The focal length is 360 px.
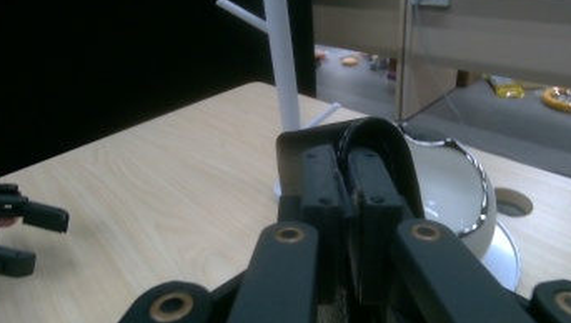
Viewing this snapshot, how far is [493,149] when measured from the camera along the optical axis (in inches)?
65.57

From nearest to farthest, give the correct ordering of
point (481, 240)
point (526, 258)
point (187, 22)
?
point (481, 240)
point (526, 258)
point (187, 22)

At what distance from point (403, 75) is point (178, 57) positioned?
4.048 ft

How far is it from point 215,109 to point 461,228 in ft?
1.713

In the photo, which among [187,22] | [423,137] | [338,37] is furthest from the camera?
[338,37]

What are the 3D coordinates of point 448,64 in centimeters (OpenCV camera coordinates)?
(76.7, -45.7, 164.6)

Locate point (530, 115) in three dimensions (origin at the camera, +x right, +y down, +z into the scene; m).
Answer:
(1.334, -0.249, 1.889)

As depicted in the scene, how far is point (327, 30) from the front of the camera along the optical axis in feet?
6.722

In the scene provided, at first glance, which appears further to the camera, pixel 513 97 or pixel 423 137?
pixel 513 97

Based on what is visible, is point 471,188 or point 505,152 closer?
point 471,188

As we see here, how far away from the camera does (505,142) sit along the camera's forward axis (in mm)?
1709

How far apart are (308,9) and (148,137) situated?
36.06 inches

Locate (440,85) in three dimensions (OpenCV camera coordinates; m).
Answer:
(0.921, -0.450, 2.092)

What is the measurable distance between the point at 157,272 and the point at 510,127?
1.962 metres

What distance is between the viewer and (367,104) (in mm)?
2240

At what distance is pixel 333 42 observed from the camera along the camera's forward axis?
6.762 ft

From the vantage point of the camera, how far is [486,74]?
154.6 centimetres

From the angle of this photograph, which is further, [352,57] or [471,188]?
[352,57]

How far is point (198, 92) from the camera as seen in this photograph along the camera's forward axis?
108.5cm

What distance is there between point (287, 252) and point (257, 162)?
0.437 metres

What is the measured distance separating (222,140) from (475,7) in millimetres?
1384

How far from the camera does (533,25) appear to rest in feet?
4.355

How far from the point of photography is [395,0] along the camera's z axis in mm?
1661
